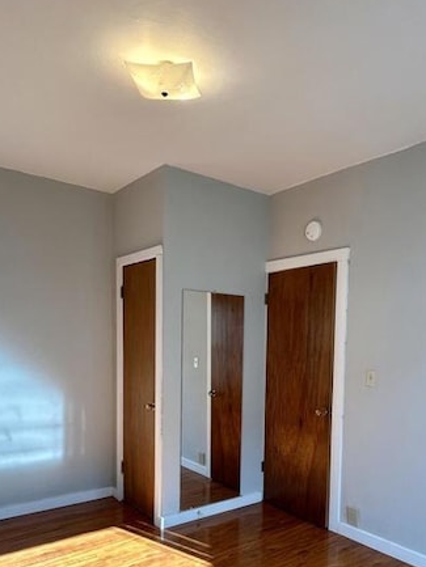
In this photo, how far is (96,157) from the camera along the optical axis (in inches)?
133

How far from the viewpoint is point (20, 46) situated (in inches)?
86.7

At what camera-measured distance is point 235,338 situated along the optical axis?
375 centimetres

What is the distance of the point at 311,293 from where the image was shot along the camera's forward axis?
345cm

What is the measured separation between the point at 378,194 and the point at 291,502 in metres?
2.42

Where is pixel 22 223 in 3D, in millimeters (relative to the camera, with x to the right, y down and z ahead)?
(-1431, -394, 3680)

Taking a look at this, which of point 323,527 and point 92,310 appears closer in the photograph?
point 323,527

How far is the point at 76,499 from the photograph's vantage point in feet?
11.7

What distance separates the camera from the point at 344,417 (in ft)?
10.00

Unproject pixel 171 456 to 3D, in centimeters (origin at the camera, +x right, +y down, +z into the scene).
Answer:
(-31, 131, 316)

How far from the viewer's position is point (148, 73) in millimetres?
2212

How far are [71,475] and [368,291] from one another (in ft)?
9.22

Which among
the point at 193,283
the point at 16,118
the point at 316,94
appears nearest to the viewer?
the point at 316,94

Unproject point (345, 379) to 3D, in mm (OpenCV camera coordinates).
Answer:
(958, 709, 3085)

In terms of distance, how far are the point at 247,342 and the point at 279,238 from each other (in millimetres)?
895

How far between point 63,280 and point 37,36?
201cm

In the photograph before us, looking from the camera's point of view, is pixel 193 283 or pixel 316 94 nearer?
pixel 316 94

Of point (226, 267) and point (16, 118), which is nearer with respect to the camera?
point (16, 118)

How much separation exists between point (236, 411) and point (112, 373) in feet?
3.82

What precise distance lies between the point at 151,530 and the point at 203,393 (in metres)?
1.26

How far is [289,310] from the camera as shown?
362cm

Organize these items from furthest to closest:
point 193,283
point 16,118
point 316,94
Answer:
point 193,283 → point 16,118 → point 316,94

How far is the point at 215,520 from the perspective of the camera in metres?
3.23
